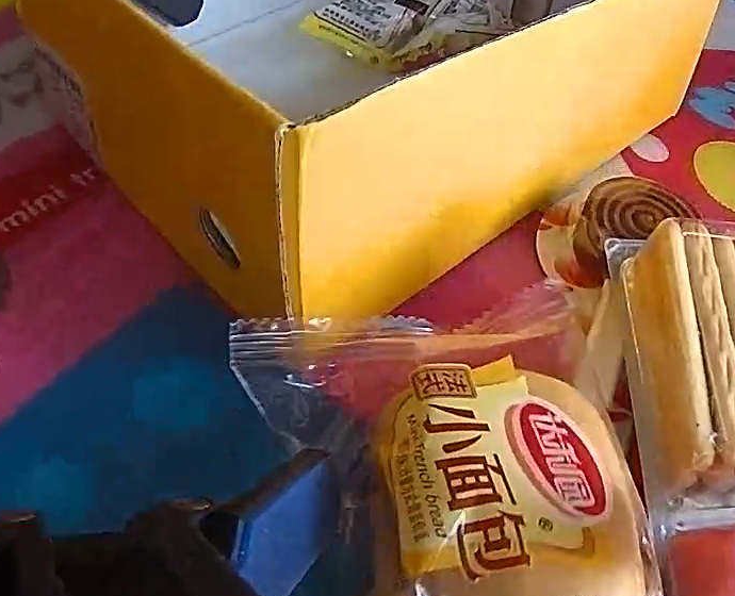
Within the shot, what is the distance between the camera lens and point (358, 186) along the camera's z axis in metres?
0.176

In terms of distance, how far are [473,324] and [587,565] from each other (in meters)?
0.089

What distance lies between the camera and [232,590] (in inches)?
3.04

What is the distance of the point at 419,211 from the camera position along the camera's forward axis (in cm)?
19.9

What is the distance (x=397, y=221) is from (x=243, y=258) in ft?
0.129

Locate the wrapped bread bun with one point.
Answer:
[520, 515]

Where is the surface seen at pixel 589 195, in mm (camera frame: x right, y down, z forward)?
(70, -33, 244)

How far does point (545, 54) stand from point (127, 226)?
0.134 metres

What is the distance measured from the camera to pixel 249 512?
103 millimetres

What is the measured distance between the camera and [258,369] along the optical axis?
18.3 centimetres

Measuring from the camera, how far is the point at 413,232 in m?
0.204

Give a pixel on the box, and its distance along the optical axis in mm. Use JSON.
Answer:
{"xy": [424, 185], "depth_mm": 194}

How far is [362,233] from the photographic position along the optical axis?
0.189 meters

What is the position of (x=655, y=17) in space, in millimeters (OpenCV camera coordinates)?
(88, -89, 227)

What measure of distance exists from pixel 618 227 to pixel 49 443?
0.564 ft

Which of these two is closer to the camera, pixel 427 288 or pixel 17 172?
pixel 427 288

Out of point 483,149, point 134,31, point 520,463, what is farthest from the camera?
point 483,149

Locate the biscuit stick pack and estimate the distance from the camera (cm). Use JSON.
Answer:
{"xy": [711, 356], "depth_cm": 17.5}

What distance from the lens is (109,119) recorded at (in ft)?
0.731
